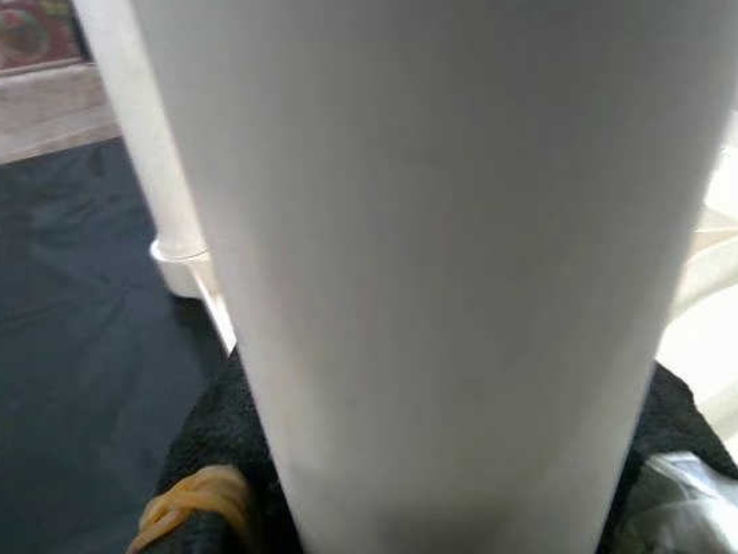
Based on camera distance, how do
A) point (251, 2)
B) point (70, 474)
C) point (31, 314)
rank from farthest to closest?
point (31, 314)
point (70, 474)
point (251, 2)

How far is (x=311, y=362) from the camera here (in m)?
0.062

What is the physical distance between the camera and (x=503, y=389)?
5.9cm

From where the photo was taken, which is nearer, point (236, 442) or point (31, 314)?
point (236, 442)

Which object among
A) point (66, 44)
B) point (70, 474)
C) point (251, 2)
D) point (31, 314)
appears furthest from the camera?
point (66, 44)

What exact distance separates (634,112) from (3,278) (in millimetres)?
500

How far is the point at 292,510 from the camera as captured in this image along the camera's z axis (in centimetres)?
6.6

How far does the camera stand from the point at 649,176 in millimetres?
54

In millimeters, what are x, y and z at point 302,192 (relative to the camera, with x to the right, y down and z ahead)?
(-7, -9, 56)

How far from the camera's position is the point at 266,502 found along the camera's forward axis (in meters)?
0.066

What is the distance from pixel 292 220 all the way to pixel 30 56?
3.855 ft

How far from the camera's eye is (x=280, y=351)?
2.52 inches

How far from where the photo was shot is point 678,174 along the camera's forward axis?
5.5 cm

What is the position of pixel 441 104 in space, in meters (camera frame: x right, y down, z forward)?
(0.007, -0.016, 0.051)

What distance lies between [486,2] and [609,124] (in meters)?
0.017

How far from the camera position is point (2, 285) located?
0.426 metres

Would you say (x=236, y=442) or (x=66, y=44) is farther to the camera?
(x=66, y=44)

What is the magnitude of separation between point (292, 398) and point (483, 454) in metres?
0.024

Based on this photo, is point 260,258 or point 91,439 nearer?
point 260,258

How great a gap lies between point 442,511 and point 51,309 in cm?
40.8

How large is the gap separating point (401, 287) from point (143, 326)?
0.352m

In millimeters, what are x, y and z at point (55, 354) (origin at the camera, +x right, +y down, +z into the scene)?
(-207, 51, 356)

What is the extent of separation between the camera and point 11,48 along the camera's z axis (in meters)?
0.966
